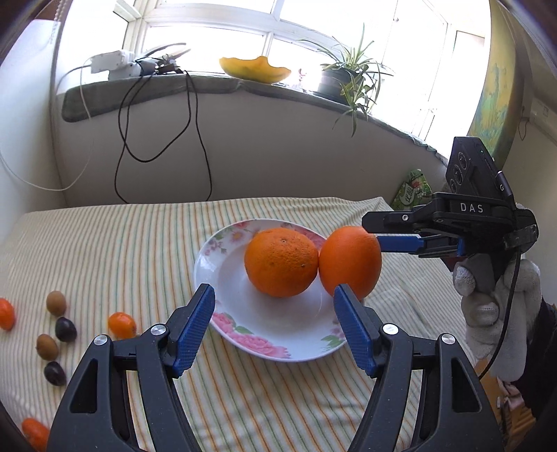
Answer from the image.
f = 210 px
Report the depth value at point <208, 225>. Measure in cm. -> Roughly 28.5 centimeters from the viewpoint.
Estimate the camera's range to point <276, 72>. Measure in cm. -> Depth: 38.5 centimeters.
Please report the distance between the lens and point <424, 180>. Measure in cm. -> Its depth is about 69.0 centimeters.
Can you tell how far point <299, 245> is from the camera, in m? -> 0.198 meters from the camera.
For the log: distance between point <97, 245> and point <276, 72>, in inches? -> 18.8 inches
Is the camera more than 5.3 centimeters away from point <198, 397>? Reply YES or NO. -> YES.
